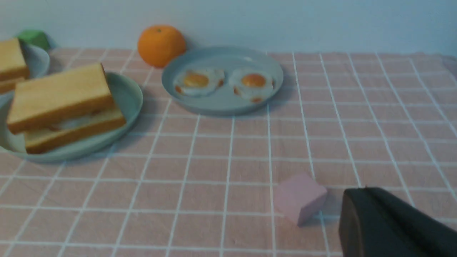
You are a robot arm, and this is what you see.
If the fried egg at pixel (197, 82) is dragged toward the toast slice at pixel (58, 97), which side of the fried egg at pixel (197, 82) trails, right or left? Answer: right
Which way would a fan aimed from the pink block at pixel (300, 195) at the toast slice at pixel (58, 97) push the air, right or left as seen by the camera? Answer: left
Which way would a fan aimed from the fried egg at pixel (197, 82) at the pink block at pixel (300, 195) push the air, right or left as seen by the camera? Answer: right
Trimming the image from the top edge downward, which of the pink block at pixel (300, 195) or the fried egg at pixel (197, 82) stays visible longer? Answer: the pink block
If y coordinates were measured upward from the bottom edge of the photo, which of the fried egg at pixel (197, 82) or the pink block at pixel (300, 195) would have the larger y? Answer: the fried egg
